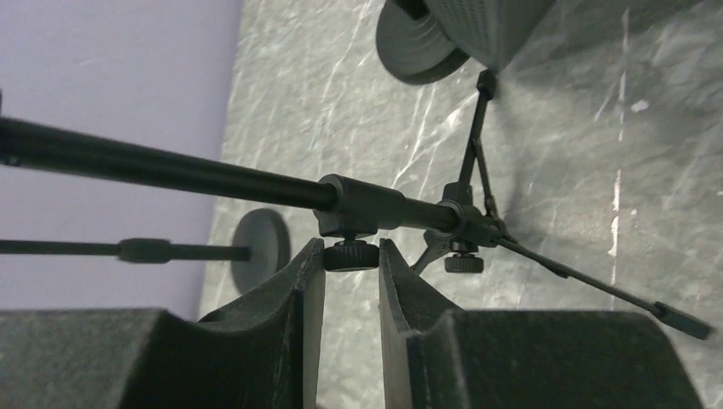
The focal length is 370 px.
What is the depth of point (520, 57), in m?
0.260
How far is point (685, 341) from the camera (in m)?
0.183
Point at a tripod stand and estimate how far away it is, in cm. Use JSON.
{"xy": [360, 208], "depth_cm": 13.8}
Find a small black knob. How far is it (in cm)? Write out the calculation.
Position in the image: (352, 255)
Endpoints: (351, 240), (351, 270)
Size in pixels = 270 - 240 = 30 px
True size ≈ 1.1 cm
Distance from the camera = focal length × true size / size in pixels = 370 × 1.1 / 30 = 13.6 cm
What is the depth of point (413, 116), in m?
0.318
